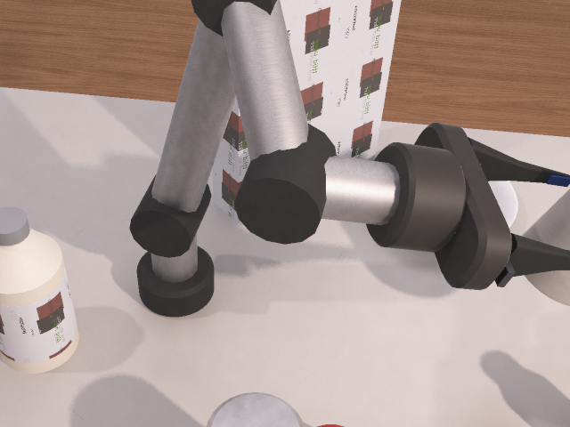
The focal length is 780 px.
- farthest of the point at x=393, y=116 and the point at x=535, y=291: the point at x=393, y=116
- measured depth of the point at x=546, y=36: 111.1 inches
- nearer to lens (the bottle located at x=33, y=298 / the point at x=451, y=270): the point at x=451, y=270
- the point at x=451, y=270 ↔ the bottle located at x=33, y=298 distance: 12.7 inches
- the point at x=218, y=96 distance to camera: 22.1 inches
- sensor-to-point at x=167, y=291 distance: 27.6 inches
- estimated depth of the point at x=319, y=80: 30.1 inches
